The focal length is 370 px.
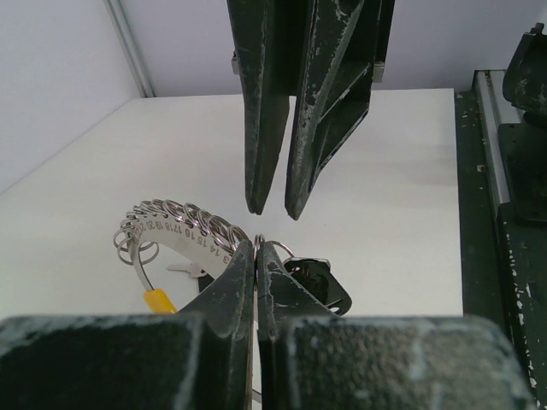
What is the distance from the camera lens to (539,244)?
0.35 meters

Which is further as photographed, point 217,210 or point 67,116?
point 67,116

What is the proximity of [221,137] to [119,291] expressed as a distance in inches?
13.07

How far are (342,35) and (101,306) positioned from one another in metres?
0.36

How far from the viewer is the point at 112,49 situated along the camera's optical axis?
80.1 centimetres

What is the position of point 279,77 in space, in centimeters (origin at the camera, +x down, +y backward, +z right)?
(-5.4, -15.6, 0.3)

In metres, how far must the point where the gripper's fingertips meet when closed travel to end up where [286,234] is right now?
0.27

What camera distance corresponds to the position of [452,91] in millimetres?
634

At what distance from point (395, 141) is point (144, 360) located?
1.796 ft

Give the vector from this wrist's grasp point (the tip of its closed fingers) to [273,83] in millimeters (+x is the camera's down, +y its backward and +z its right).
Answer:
(-68, -1, 7)

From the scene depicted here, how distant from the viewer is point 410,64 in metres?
0.70

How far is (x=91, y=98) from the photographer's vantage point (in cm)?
75.6

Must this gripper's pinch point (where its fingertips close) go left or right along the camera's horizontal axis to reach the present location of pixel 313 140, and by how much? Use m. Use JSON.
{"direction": "right", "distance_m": 0.022}

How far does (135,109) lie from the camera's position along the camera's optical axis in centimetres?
80.8

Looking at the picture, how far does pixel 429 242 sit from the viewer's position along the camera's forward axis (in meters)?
0.38

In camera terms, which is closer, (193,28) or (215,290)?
(215,290)

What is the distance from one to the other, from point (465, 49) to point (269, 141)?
651mm

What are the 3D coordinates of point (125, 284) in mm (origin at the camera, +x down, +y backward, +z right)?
(87, -396, -162)

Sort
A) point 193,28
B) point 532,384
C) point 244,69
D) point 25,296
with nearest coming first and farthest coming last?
point 244,69 < point 532,384 < point 25,296 < point 193,28

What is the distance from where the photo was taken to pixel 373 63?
6.73 inches

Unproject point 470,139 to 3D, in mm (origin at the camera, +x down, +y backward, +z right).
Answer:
(-93, -529, 278)

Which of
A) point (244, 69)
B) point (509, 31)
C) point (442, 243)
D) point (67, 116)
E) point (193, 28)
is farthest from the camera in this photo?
point (193, 28)

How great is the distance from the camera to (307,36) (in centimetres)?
13.5

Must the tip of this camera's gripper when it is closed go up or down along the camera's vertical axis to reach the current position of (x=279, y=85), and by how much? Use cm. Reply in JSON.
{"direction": "up", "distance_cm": 6.9}

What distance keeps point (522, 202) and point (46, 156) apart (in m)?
0.74

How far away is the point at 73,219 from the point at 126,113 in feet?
1.22

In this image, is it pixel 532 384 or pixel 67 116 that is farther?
pixel 67 116
